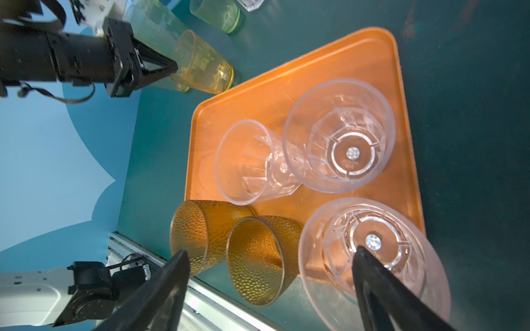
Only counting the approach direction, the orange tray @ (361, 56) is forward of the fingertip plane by 19.3 centimetres.
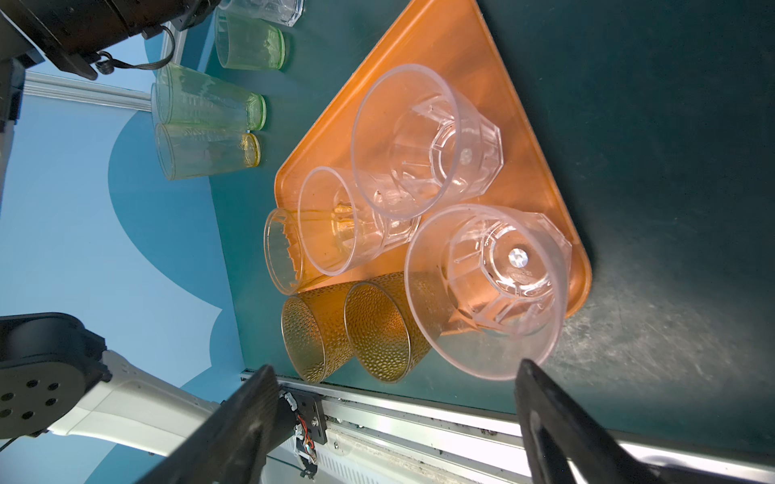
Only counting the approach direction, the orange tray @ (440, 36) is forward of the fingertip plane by 22.0 centimetres.
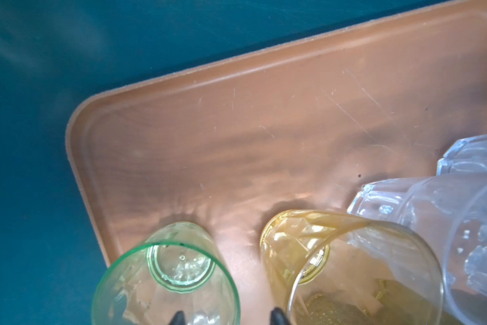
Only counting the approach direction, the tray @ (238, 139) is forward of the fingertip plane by 11.9 centimetres.
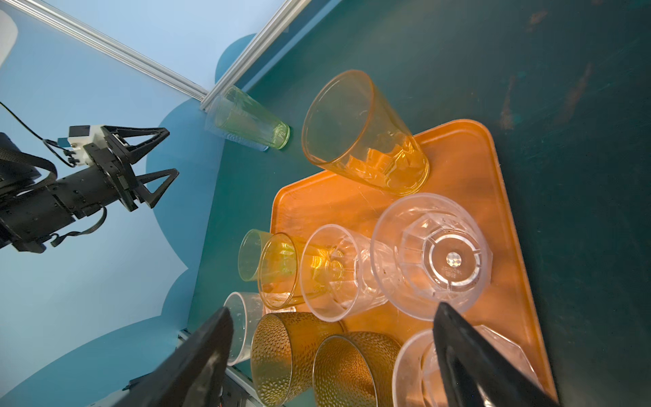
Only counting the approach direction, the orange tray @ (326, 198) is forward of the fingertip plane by 27.3 centimetres.
